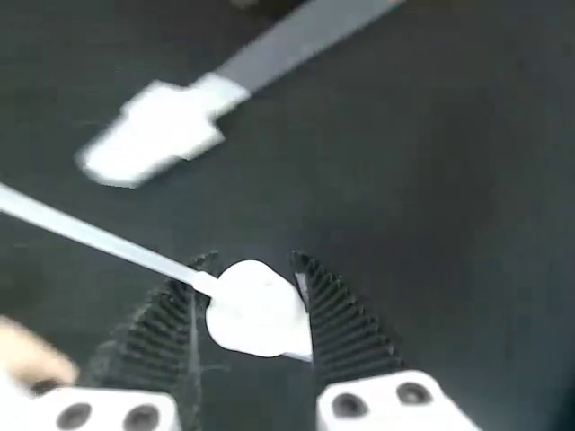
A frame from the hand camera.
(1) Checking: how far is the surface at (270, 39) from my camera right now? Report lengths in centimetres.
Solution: 16.8 cm.
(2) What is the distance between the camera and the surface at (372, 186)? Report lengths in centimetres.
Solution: 19.8 cm.
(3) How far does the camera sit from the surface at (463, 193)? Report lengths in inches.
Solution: 8.2 in.
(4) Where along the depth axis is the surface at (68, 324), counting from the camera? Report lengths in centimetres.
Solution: 18.9 cm.
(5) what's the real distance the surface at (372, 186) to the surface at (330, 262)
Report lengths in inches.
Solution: 1.7 in.
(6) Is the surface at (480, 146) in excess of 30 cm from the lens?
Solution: No.
